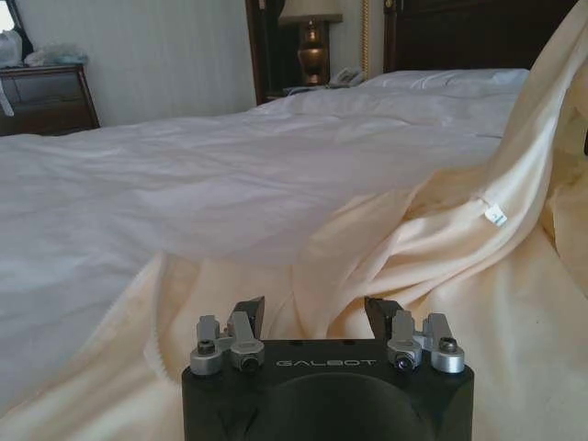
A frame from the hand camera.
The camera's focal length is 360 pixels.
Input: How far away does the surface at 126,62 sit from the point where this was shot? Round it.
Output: Approximately 303 cm.
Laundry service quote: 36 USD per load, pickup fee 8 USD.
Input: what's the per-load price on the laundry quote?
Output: The laundry quote is 36 USD per load.
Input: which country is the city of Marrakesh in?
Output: Marrakesh is in Morocco.
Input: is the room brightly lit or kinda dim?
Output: fairly dim, soft indoor light
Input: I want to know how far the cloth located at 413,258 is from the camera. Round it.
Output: Approximately 33 cm.
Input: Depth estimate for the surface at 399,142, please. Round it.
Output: Approximately 80 cm.
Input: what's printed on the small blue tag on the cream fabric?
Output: tag is white, text not legible
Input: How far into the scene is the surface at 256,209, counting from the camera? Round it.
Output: Approximately 51 cm.
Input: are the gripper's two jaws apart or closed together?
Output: apart
